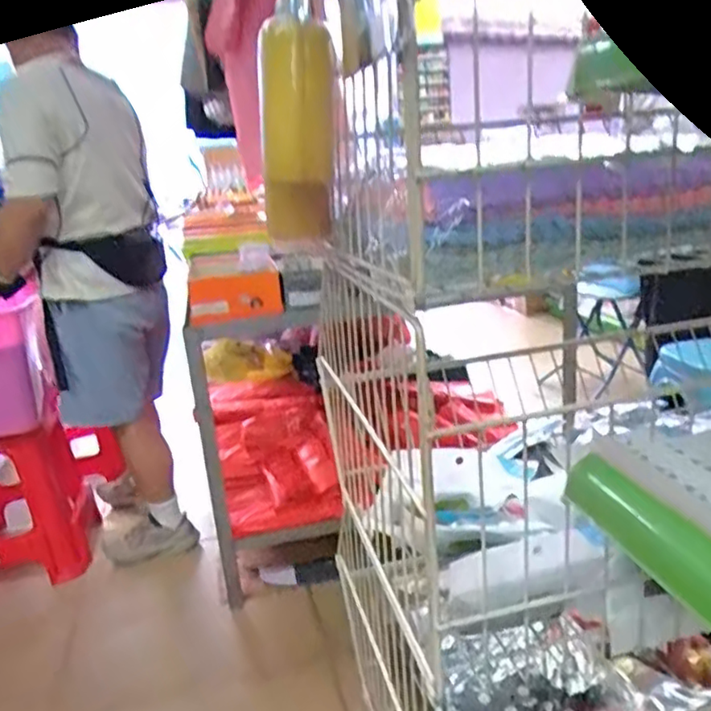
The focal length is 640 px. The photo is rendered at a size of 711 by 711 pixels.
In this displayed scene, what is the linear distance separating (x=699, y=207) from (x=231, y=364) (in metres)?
2.31

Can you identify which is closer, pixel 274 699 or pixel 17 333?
pixel 274 699

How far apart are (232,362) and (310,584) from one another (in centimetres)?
110.0

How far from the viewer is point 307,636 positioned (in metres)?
1.59

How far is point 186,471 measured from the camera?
2048 mm

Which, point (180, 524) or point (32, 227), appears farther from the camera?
point (180, 524)

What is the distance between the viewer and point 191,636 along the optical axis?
162.6 cm

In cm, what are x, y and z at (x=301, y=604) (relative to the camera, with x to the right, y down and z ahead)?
(-14.4, 66.2, 168.9)

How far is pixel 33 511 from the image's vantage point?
2.13 meters

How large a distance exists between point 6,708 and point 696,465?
5.430 ft

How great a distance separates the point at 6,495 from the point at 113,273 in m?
0.97

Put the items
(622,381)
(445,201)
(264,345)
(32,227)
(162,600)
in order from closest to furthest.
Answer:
(445,201)
(622,381)
(32,227)
(162,600)
(264,345)

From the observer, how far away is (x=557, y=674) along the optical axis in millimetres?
709

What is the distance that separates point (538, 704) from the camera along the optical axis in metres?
0.68

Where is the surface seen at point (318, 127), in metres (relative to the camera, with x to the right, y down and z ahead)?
(-0.028, -0.171, 0.481)

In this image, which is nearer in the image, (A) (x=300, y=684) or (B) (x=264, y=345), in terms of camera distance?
(A) (x=300, y=684)

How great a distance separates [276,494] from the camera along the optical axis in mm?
1733

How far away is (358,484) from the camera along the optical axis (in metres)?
0.77

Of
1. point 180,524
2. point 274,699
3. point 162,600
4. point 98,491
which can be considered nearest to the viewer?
point 274,699

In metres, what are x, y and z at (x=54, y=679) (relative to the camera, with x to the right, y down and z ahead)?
(-0.727, 0.781, 1.530)

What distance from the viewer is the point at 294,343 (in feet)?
9.02

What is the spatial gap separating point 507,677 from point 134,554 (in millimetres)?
1486

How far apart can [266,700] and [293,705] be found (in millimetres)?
59
